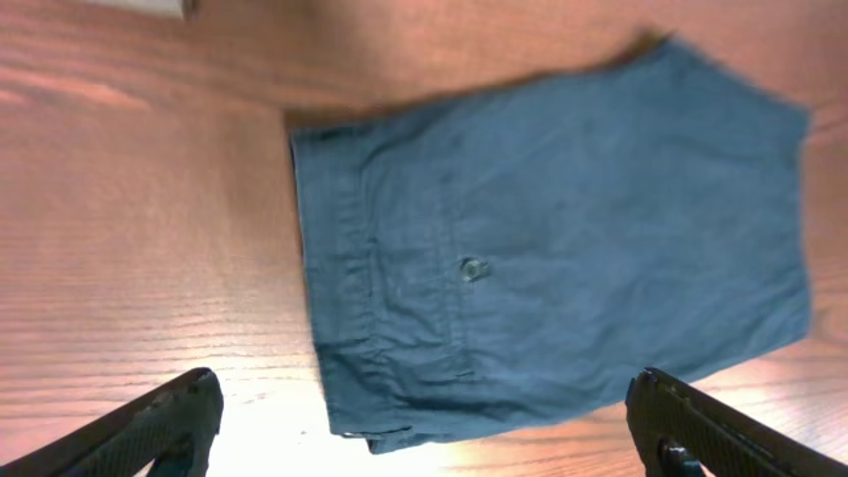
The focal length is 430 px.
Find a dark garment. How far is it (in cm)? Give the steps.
Position in the image: (551, 229)
Edges: (523, 86), (601, 406)
Span in the image = √((601 − 523)² + (406 − 86)²) = 329 px
True span ≈ 25.3 cm
Depth = focal length × true span ÷ span in the image = 430 × 25.3 ÷ 329 = 33.1 cm
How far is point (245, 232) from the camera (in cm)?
27.5
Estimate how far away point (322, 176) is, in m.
0.279
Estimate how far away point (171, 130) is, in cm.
26.2
